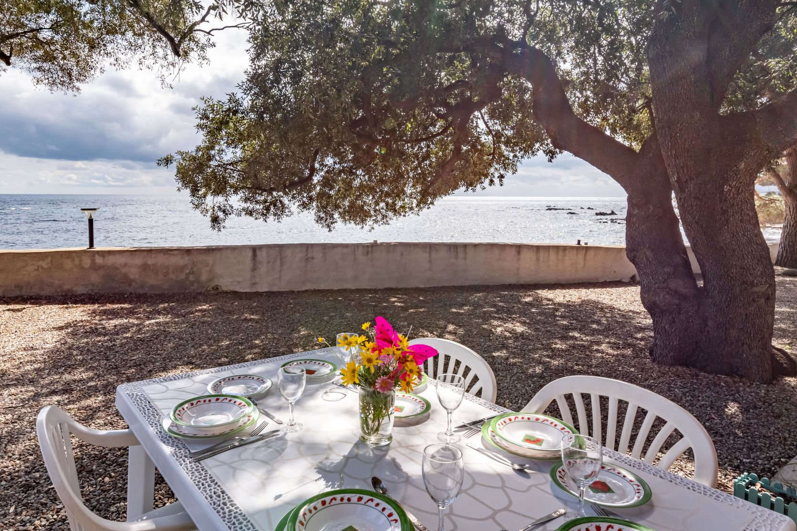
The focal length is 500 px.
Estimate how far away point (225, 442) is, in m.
1.604
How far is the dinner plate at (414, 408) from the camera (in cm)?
187.1
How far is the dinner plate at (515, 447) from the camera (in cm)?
150.4
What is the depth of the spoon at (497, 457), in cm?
147.6
